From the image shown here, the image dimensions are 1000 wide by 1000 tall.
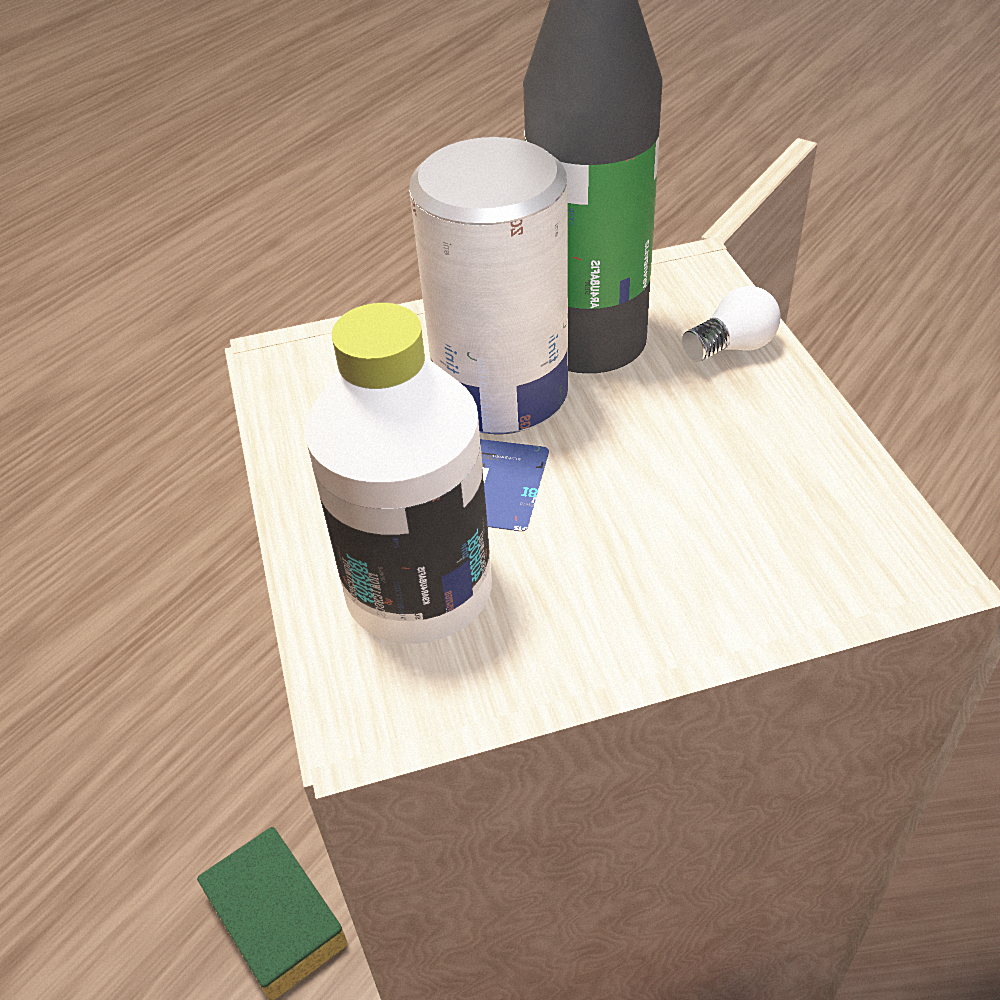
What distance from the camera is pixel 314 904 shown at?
842mm

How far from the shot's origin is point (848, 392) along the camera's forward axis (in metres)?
1.277

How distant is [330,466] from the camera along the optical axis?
37.1 cm

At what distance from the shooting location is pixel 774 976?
2.245ft

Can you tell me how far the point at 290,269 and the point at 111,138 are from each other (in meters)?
0.545

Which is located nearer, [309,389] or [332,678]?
[332,678]

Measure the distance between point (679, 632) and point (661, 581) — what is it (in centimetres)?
2.7

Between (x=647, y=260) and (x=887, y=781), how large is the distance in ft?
0.906

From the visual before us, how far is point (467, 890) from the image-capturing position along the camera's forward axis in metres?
0.473

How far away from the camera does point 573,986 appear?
0.594 m

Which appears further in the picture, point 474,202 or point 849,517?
point 849,517

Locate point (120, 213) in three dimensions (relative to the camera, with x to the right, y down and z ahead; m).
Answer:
(-0.578, -0.436, 1.641)

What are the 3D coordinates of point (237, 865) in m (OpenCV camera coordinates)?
(-0.211, 0.294, 0.868)

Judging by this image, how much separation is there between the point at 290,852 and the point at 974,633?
61.1cm

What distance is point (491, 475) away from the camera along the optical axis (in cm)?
49.6

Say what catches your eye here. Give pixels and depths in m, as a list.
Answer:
- sponge [272,912]: 0.839 m
- can [496,275]: 0.446 m

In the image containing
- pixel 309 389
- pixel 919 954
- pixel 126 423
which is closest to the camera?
pixel 309 389

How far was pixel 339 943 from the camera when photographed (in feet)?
2.758
